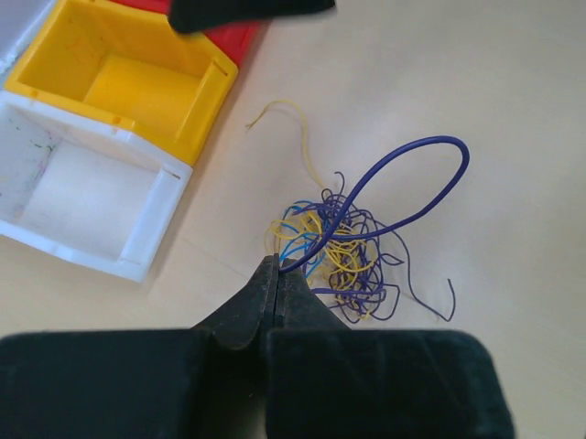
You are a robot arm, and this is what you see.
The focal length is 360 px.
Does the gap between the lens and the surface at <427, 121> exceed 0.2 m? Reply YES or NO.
YES
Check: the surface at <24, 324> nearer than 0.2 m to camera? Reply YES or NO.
NO
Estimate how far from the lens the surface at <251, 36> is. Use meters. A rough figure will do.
0.39
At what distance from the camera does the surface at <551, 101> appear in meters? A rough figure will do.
0.38
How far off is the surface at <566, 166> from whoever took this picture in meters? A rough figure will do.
0.37
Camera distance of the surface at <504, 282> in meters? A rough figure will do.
0.34
